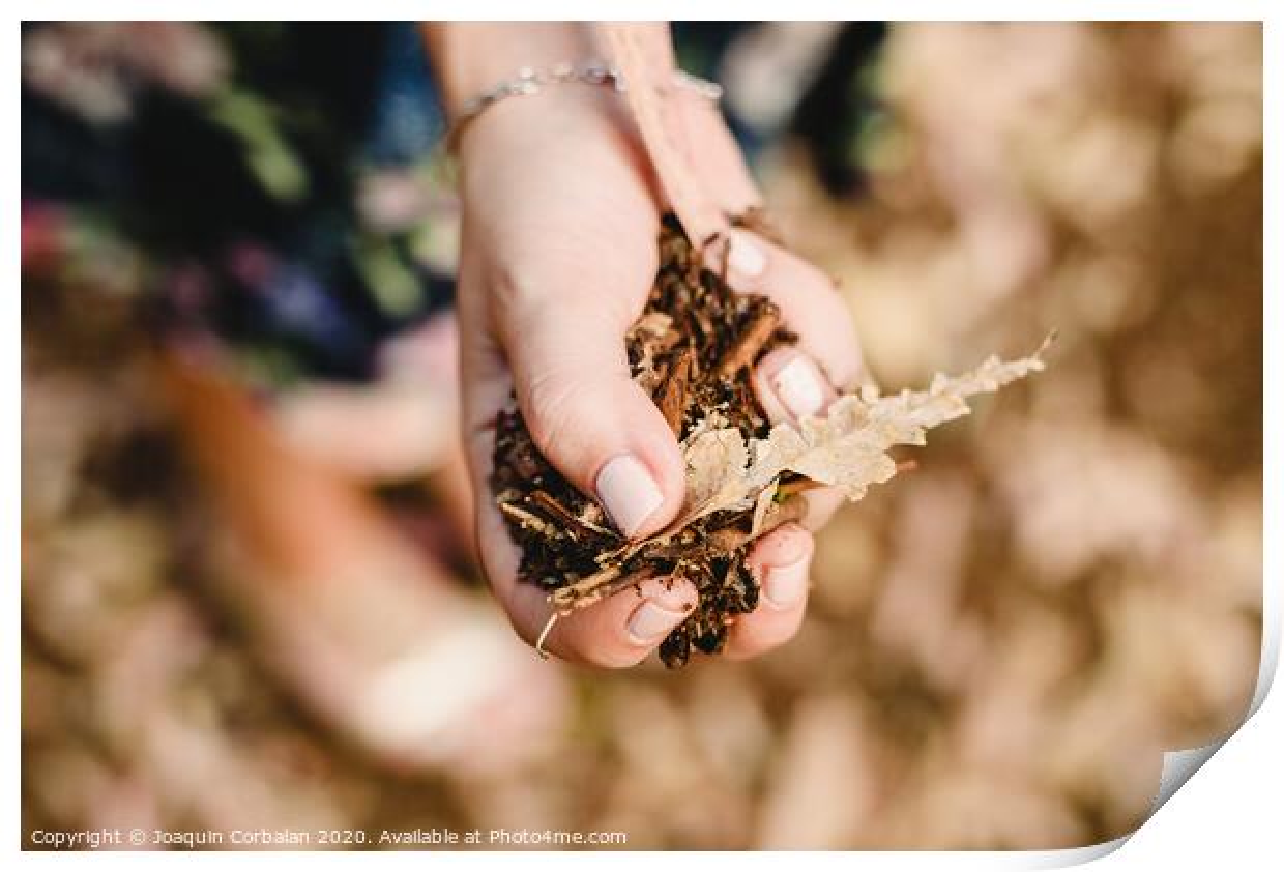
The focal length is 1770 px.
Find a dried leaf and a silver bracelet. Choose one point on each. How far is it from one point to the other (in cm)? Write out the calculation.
Dried leaf: pixel (831, 440), depth: about 40.2 cm
Silver bracelet: pixel (564, 77), depth: about 49.9 cm
Offset across the image: about 12.1 cm
Depth offset = 49.9 - 40.2 = 9.7 cm
Straight-line distance = sqrt(offset across the image^2 + depth offset^2) = sqrt(12.1^2 + 9.7^2) = 15.5 cm
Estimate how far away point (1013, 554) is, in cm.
62.1
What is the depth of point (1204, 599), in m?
0.583
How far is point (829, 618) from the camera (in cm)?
62.9
